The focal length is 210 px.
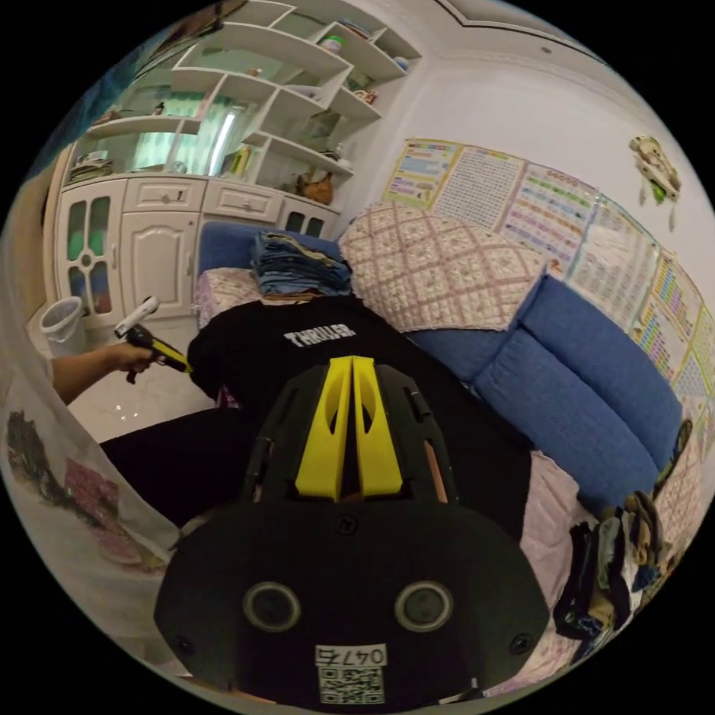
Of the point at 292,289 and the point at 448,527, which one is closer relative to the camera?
the point at 448,527

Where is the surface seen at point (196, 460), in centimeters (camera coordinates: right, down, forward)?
(-37.1, 23.1, 37.7)

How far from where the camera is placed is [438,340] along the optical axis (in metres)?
1.148

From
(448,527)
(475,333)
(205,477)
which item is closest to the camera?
(448,527)

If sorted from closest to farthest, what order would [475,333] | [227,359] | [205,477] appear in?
[205,477] → [227,359] → [475,333]

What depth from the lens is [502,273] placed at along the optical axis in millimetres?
952

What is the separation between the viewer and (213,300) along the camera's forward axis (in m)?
0.968

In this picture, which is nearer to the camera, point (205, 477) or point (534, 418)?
point (205, 477)

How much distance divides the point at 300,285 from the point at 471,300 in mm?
991

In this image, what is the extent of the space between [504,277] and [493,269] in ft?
0.256

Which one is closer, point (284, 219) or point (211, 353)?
point (211, 353)

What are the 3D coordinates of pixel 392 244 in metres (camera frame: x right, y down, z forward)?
(0.236, -0.777, 1.355)

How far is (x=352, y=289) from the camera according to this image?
1471mm

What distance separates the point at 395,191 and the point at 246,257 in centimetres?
168.2

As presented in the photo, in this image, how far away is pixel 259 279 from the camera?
3.667 ft

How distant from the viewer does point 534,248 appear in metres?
1.164

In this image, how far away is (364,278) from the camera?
4.627 feet

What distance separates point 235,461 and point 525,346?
1.292 metres

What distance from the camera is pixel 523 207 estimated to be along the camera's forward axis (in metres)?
1.148

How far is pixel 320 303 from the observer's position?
1.260m

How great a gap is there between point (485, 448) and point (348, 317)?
3.226 ft

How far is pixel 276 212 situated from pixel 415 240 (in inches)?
52.09

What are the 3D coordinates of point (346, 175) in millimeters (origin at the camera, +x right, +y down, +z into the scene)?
(-139, -2105, 1973)
